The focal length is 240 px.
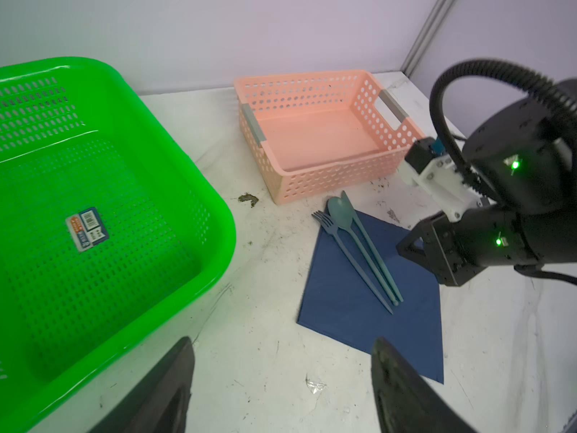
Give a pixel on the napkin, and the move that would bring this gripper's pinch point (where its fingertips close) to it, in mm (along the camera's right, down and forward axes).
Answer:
(357, 329), offset (93, 89, 229)

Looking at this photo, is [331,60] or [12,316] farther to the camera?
[331,60]

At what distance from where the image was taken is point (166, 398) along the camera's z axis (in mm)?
75

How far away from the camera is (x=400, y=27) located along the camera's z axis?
25.04 inches

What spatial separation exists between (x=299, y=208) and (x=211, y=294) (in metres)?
0.184

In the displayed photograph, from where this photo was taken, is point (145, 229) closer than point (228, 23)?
Yes

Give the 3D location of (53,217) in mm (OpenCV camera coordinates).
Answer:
(-307, 1, 313)

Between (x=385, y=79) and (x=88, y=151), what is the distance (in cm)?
71.2

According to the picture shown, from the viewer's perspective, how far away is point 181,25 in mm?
424

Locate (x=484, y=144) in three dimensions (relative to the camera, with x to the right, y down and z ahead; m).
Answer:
(0.148, -0.051, 0.185)

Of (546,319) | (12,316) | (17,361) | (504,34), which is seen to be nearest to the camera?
(17,361)

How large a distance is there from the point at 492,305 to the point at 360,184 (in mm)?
271

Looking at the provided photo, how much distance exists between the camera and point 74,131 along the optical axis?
367mm

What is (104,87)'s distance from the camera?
339 mm

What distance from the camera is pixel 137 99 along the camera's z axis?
312mm

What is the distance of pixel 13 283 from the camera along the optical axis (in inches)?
10.67

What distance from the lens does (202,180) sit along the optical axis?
0.271m

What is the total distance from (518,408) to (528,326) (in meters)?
0.121
